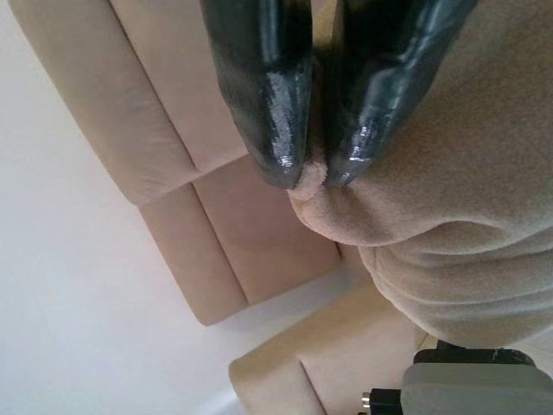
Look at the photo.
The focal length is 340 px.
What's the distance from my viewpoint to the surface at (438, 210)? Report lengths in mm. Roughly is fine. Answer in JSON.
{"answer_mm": 97}
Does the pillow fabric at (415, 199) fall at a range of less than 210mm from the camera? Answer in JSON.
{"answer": true}
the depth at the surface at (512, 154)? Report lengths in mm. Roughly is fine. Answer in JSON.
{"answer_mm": 86}
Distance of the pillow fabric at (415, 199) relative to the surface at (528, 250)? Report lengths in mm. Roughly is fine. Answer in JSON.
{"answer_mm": 48}
